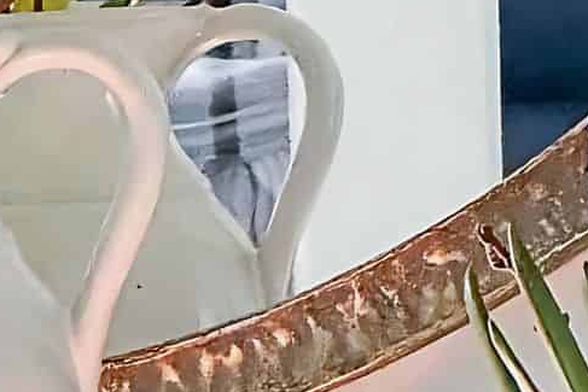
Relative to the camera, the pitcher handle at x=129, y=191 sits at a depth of 1.30 m.
